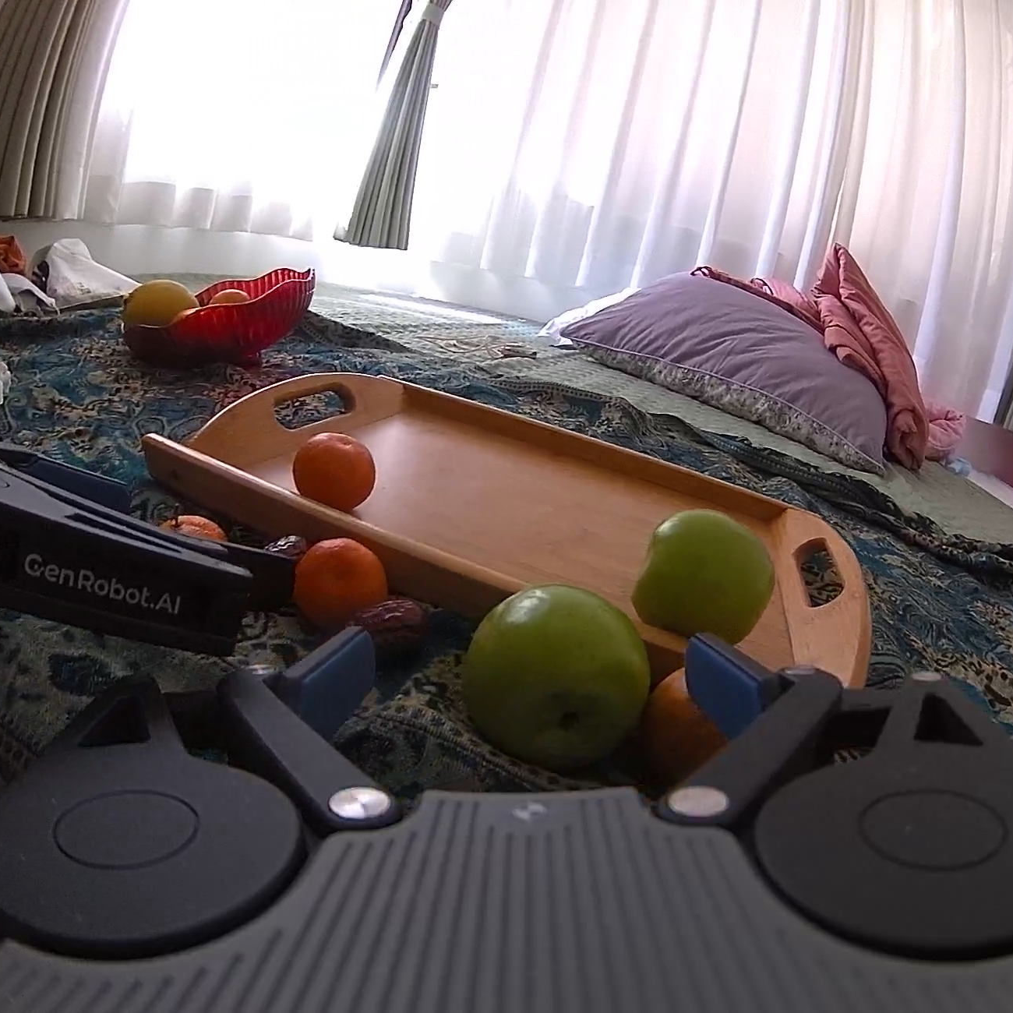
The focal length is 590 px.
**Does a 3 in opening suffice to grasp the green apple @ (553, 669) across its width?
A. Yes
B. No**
A

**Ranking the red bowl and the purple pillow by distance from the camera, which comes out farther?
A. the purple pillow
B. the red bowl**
A

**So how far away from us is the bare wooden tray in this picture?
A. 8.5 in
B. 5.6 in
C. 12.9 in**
C

